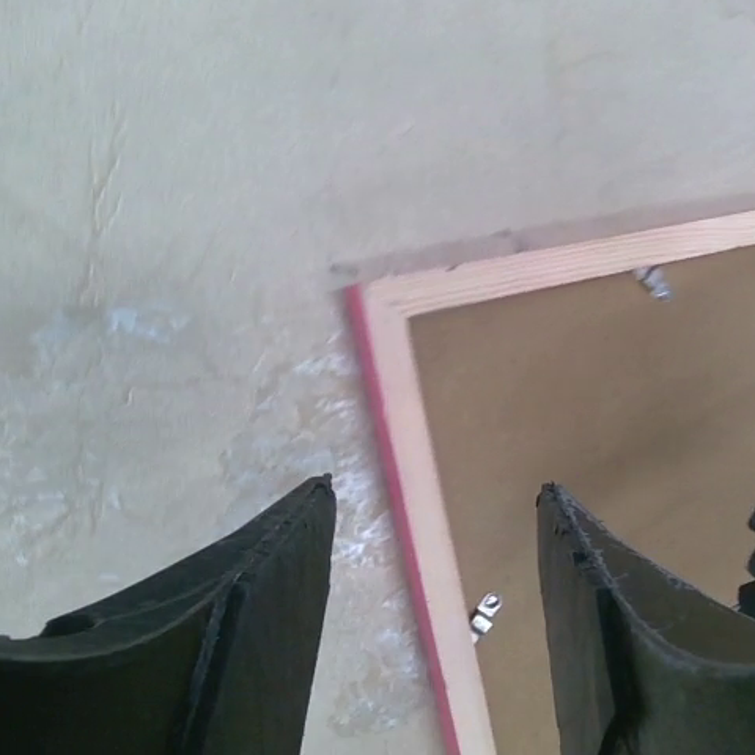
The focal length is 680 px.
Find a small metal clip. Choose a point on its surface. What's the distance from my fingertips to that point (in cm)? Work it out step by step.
Where the fingertips would meet: pixel (436, 494), depth ≈ 14.8 cm
Small metal clip: pixel (483, 614), depth ≈ 25.8 cm
Ahead = object depth − fingertip depth = 25.8 − 14.8 = 11.0 cm
Right of the fingertips ≈ 1.2 cm
Down from the fingertips ≈ 6.4 cm
Straight-line distance = √(ahead² + right² + down²) = √(11.0² + 1.2² + 6.4²) = 12.8 cm
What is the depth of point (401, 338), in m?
0.23
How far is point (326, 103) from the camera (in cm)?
23.3
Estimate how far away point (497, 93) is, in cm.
25.8
